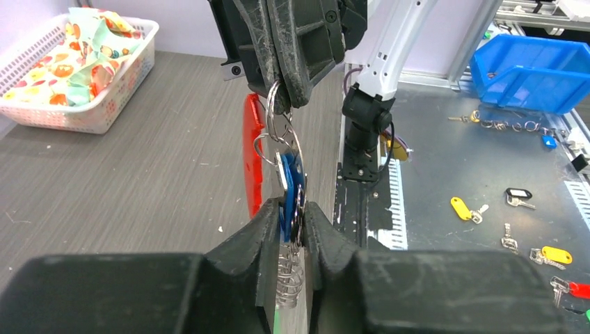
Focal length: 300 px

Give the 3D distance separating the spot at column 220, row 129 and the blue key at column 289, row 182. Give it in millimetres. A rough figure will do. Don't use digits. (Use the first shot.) Five hundred seventy millimetres
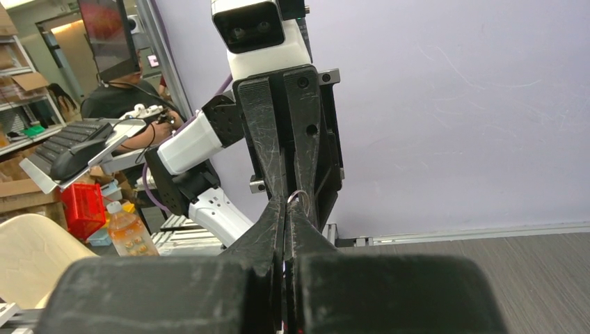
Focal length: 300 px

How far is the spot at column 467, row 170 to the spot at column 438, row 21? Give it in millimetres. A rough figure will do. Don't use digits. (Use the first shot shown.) Three hundred seventy-three millimetres
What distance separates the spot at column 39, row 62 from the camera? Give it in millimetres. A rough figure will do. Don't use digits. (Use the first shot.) Six hundred eighty millimetres
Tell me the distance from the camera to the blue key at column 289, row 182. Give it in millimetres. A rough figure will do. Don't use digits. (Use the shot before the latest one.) One hundred twenty-nine millimetres
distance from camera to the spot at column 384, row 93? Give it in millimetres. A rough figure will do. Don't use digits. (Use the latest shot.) Six hundred thirty-three millimetres
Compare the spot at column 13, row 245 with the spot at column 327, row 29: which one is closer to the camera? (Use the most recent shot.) The spot at column 327, row 29
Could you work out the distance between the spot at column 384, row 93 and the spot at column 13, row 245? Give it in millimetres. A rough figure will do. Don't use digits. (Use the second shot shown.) One thousand seven hundred twenty-three millimetres
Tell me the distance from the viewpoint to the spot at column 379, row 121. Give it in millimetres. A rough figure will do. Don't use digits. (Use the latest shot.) Six hundred sixty-one millimetres
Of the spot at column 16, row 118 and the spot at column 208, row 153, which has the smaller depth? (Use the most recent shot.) The spot at column 208, row 153
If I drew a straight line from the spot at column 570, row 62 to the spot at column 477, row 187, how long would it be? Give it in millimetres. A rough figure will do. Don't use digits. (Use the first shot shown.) Four hundred eighty-seven millimetres
